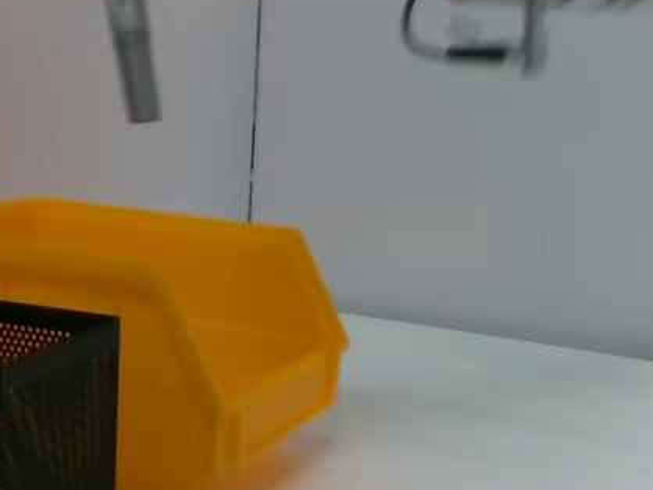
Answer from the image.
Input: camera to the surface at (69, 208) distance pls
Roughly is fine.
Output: About 23 inches.
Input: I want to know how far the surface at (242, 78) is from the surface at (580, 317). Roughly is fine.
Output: About 14 inches.
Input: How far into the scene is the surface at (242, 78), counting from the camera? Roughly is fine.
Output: About 34 inches.
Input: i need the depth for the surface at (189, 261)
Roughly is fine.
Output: About 21 inches.
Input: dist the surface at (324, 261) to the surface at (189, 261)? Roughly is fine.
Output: About 13 inches.
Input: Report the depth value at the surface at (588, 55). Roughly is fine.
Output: About 31 inches.
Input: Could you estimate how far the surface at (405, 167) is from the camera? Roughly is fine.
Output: About 33 inches.
